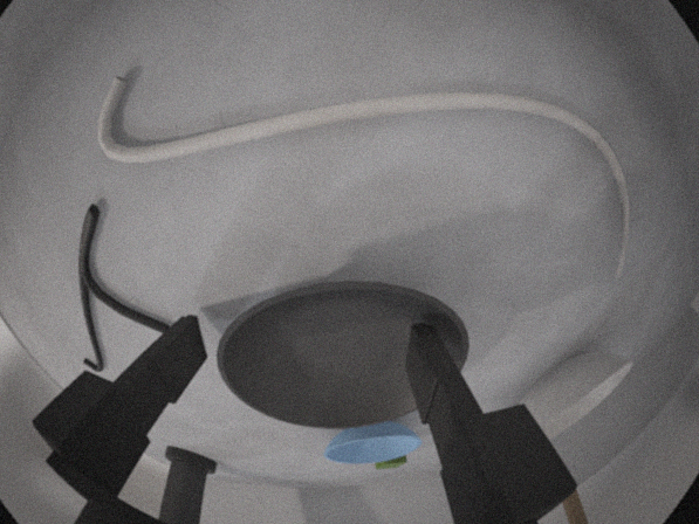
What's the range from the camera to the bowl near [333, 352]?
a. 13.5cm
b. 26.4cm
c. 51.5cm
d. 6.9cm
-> a
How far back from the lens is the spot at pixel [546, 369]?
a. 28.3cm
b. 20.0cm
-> b
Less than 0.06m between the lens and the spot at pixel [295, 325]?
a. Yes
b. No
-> b
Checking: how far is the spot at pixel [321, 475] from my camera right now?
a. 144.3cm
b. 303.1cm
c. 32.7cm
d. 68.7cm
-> c
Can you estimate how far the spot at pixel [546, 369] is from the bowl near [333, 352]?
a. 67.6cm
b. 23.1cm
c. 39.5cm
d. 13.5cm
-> b
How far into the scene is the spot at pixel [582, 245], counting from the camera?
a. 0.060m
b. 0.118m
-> b
